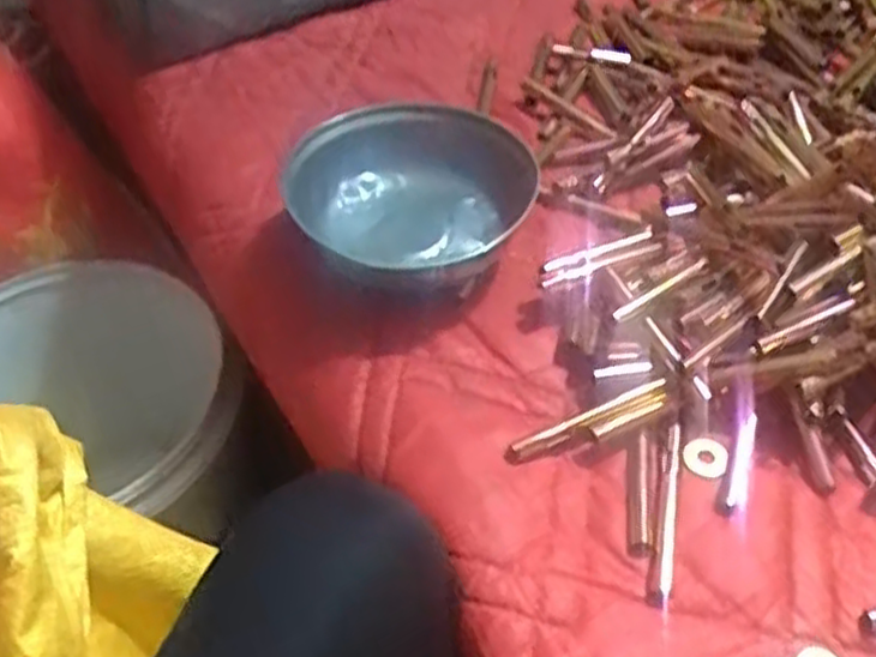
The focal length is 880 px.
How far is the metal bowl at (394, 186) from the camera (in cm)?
51.9
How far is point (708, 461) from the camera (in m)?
0.422
